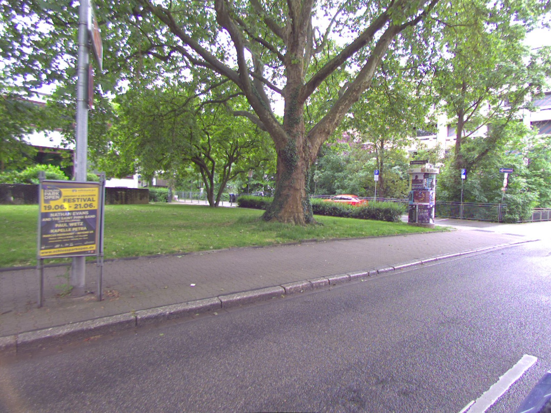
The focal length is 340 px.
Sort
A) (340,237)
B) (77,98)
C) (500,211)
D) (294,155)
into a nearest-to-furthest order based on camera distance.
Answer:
(77,98) < (340,237) < (294,155) < (500,211)

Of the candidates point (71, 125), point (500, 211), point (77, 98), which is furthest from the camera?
point (500, 211)

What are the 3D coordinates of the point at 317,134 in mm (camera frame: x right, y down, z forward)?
(1583, -2632, 12901)

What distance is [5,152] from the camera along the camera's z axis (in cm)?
1310

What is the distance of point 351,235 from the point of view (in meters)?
11.4

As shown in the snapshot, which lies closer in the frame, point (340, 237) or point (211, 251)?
point (211, 251)

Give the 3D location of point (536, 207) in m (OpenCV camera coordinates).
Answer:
(18.65, 0.05, 24.01)

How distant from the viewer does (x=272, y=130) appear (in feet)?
38.3

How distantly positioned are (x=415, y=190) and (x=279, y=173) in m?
7.70

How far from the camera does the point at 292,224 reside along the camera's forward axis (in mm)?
11762

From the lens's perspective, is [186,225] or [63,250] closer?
[63,250]

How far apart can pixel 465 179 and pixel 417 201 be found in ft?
35.3

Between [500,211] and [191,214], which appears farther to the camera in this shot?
[500,211]

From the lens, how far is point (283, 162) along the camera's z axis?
12.2m

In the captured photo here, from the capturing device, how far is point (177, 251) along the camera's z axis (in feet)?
25.3

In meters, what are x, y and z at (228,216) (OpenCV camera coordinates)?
(-2.19, 0.47, 15.88)

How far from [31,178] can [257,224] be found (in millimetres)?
18515

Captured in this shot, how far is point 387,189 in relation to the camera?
1304 inches

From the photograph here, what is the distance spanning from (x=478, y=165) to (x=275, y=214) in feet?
64.4

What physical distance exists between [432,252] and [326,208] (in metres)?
14.1

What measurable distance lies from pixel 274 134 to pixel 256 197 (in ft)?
57.5

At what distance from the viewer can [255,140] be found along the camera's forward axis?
1007 inches

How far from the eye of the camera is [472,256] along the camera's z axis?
9.45 meters
